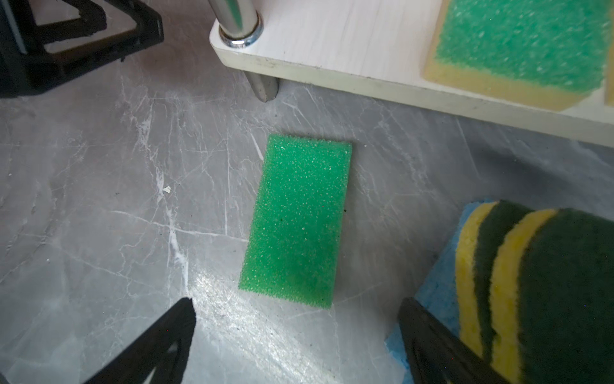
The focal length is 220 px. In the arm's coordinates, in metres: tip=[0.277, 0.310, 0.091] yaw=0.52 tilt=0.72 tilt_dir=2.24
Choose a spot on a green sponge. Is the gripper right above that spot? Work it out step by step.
Green sponge: pixel (297, 219)
Where the gripper would land: (308, 283)
Gap right in the image: about -0.008 m
Gap up in the image: about 0.043 m
Image right, in the arm's axes = (cos(yaw), sin(yaw)) = (cos(0.52), sin(0.52)) = (0.868, 0.497)
Image up, in the arm's axes = (-sin(yaw), cos(yaw)) = (-0.497, 0.868)
Move = gap right * image right + gap up * image up = -0.008 * (0.868, 0.497) + 0.043 * (-0.497, 0.868) = (-0.028, 0.033) m
New position = tip + move = (0.277, 0.310) + (-0.028, 0.033) = (0.249, 0.343) m
Length of the move = sqrt((-0.028)^2 + 0.033^2) = 0.043 m
Lined up (within 0.02 m)? 0.043 >= 0.02, so no
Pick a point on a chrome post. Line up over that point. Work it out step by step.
Chrome post: pixel (237, 20)
Where the gripper would land: (308, 283)
Gap right in the image: about -0.035 m
Gap up in the image: about 0.150 m
Image right, in the arm's axes = (cos(yaw), sin(yaw)) = (cos(0.52), sin(0.52)) = (0.868, 0.497)
Image up, in the arm's axes = (-sin(yaw), cos(yaw)) = (-0.497, 0.868)
Move = gap right * image right + gap up * image up = -0.035 * (0.868, 0.497) + 0.150 * (-0.497, 0.868) = (-0.105, 0.113) m
New position = tip + move = (0.277, 0.310) + (-0.105, 0.113) = (0.172, 0.423) m
Length of the move = sqrt((-0.105)^2 + 0.113^2) = 0.154 m
Lined up before moving (within 0.02 m)? 0.154 >= 0.02, so no
